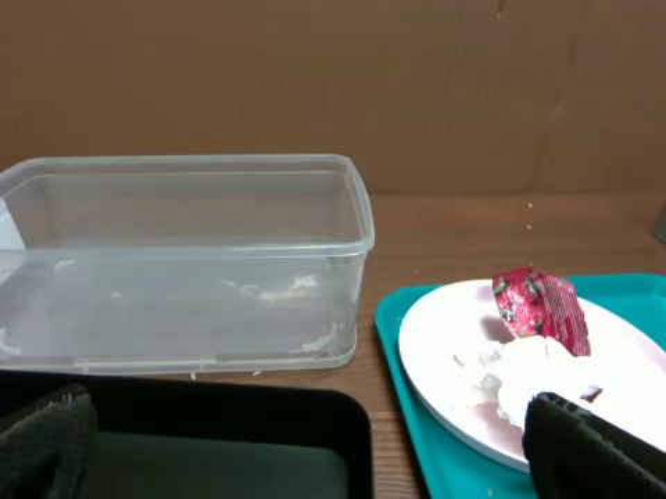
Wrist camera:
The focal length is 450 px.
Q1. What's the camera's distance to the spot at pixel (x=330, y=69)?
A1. Approximately 21.3in

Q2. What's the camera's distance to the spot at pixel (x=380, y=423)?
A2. Approximately 11.6in

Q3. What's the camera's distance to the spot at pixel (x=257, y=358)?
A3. Approximately 13.0in

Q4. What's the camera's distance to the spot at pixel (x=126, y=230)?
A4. Approximately 17.9in

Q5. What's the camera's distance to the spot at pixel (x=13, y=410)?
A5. Approximately 10.8in

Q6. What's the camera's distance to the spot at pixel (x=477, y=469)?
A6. Approximately 10.5in

